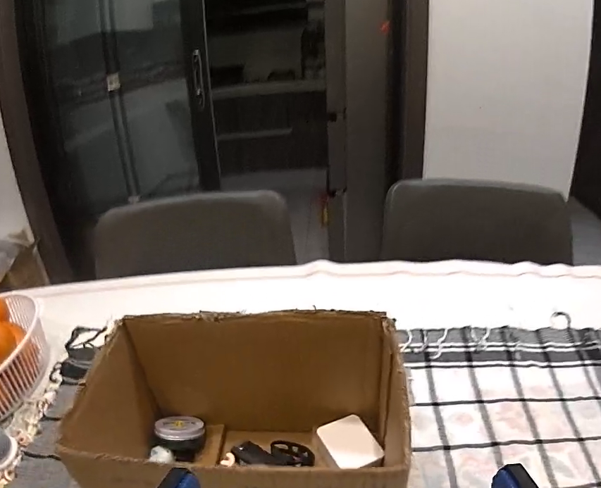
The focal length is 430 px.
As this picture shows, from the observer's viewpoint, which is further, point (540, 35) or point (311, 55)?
point (311, 55)

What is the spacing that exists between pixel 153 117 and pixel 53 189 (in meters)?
0.565

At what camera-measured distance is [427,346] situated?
51.0cm

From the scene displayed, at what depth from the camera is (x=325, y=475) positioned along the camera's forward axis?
8.07 inches

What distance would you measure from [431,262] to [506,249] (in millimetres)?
147

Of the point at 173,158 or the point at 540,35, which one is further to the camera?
the point at 173,158

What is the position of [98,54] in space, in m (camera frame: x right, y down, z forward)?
(-0.758, -0.759, 1.413)

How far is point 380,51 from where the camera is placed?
1.501 metres

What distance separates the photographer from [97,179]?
165.0 centimetres

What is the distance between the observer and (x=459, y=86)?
1.326 m

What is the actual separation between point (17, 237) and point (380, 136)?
155.6cm

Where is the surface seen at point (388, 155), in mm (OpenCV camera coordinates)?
(334, -356, 1672)

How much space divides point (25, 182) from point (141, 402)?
1590 mm

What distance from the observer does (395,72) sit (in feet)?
4.805

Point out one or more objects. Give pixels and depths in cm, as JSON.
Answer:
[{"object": "tin", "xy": [179, 431], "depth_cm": 36.0}, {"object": "black clip", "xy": [274, 454], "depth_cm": 36.7}, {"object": "checked cloth", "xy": [514, 433], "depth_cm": 37.4}, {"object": "white adapter", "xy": [349, 442], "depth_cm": 34.7}]

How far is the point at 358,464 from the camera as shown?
32.7 cm

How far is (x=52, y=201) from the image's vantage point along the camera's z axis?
169.5 cm

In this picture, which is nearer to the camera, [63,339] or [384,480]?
[384,480]
